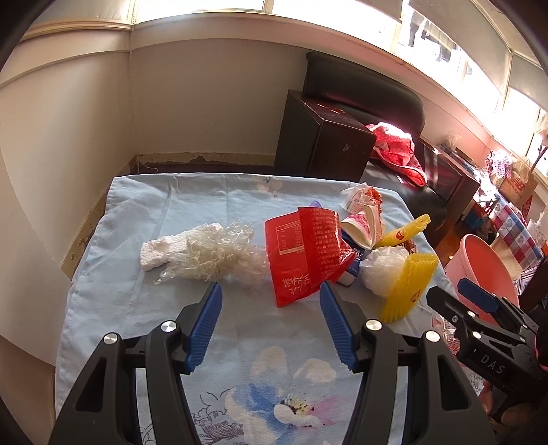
true distance point 143,191 to point 292,282: 240 millimeters
distance from camera to point 292,282: 191 millimeters
farther item, point 148,154 vs point 316,357: Point 148,154
point 148,154 ↔ point 300,285 distance: 1416 millimeters
depth at point 143,191: 261 millimeters
3D dist point 387,384 to point 299,380: 132 millimeters
further back: point 387,384 or point 299,380: Point 299,380
point 300,285 camera depth: 188 millimeters
